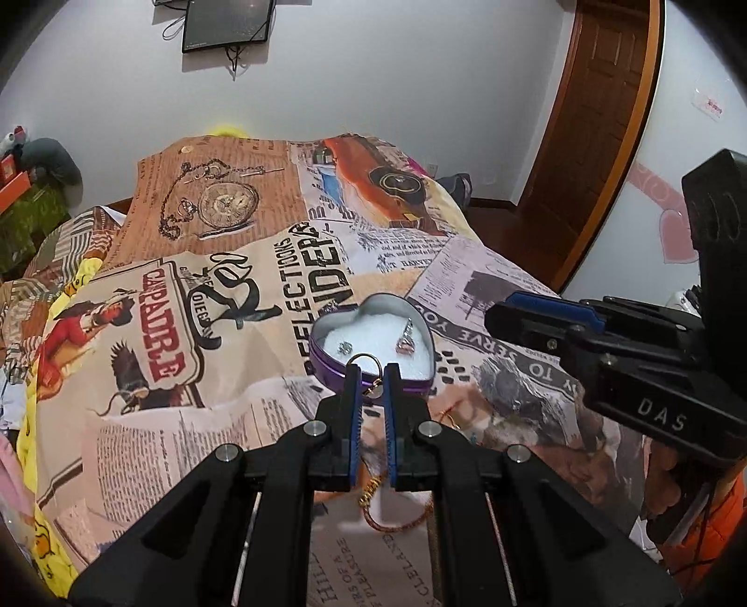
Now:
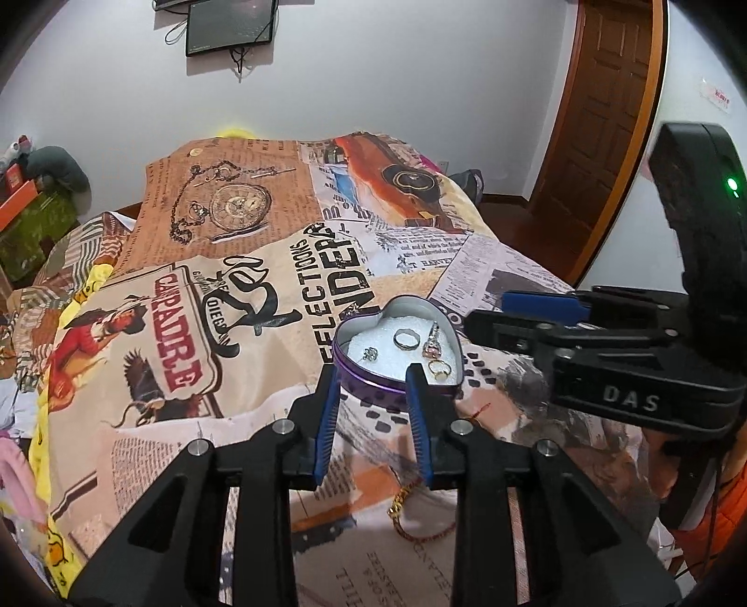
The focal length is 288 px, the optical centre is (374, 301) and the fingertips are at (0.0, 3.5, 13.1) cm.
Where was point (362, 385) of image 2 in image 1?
[337, 378]
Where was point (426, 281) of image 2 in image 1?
[405, 280]
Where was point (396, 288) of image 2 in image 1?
[374, 286]
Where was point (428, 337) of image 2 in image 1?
[403, 333]
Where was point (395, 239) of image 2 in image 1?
[376, 240]
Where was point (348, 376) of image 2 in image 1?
[324, 369]
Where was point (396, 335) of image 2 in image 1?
[371, 331]
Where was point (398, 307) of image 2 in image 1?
[374, 304]
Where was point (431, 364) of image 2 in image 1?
[404, 360]
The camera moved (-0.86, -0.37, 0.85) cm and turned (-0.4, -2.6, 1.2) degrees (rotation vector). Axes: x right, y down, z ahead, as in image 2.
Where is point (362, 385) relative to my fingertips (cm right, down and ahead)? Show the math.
Same point in image 1: (337, 378)
Lens distortion: too large to triangulate
Depth by eye ≈ 19.1 cm
Right of the camera ≈ -0.8 cm
Down from the camera ≈ 5.8 cm
Offset = (right, down, depth) - fingertips = (-0.8, 5.8, 19.1) - (0.0, 3.5, 13.1) = (-0.8, 2.3, 6.0) cm
If I closed now, would that point be between the fingertips? no
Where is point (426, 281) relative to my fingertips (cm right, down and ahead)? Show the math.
Same point in image 1: (405, 280)
Lens distortion: small
With the camera's turn undone = (405, 280) rotated by (0.4, 2.6, -1.2) degrees = (418, 277)
Disparity in x = 418 - 426 = -8 px, too small to triangulate
Depth by eye ≈ 31.2 cm
Right of the camera ≈ 5.8 cm
Down from the camera ≈ -2.2 cm
Offset = (right, down, depth) - fingertips = (5.8, -2.2, 31.2) - (0.0, 3.5, 13.1) = (5.8, -5.7, 18.1) cm
If I closed now, would that point be between the fingertips? no
